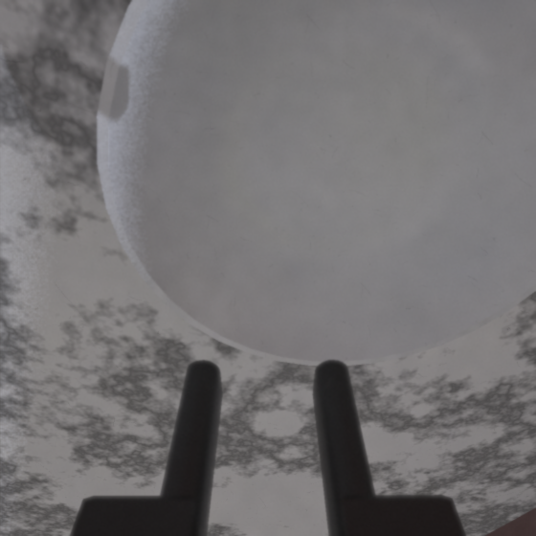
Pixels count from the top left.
Is the gripper more to the left than the bowl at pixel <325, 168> is? Answer: Yes
Hey, is the spot at pixel <161, 282> within 4.3in of your fingertips right now? Answer: Yes
What's the approach-axis offset to the bowl from the fingertips (inches)? Digits only. Answer: 3
Would the gripper still be short of the spot at pixel <226, 295> after advancing 4.9in in the direction it points? Answer: No
gripper to the spot at pixel <226, 295>: go left or go right? Answer: left
whats the distance to the spot at pixel <311, 146> from the gripper fingers
I need it in inches. Digits only. Answer: 4
